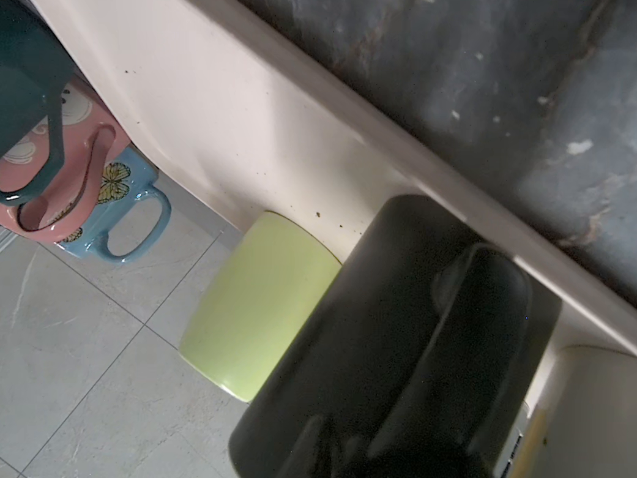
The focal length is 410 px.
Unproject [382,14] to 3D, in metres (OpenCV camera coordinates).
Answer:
(0.015, -0.050, 0.092)

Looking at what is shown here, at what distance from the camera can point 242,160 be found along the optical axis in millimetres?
254

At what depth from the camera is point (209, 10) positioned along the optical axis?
0.12 m

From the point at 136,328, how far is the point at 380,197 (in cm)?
73.8

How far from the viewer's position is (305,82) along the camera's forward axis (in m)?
0.11

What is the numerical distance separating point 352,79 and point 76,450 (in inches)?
32.62

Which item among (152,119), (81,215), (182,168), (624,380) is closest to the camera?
(624,380)

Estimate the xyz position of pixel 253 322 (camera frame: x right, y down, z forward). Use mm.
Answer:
(-39, 49, 280)

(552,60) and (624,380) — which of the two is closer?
(552,60)

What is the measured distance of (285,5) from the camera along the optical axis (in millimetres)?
113

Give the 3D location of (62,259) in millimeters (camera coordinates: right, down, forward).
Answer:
(-443, 29, 823)

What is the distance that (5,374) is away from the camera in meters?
0.78

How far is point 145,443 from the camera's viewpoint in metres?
0.77

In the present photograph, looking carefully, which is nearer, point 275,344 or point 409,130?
point 409,130

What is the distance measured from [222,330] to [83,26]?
0.589 feet

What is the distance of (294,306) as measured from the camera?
286mm

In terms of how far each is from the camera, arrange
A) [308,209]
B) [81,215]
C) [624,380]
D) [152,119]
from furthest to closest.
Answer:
[81,215], [152,119], [308,209], [624,380]

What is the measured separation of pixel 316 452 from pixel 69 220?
33.0 centimetres

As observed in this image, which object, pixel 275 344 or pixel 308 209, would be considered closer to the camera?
pixel 308 209

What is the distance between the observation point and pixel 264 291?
0.28 meters

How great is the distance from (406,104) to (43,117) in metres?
0.31

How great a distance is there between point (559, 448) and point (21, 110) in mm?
361

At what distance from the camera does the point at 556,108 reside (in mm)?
79
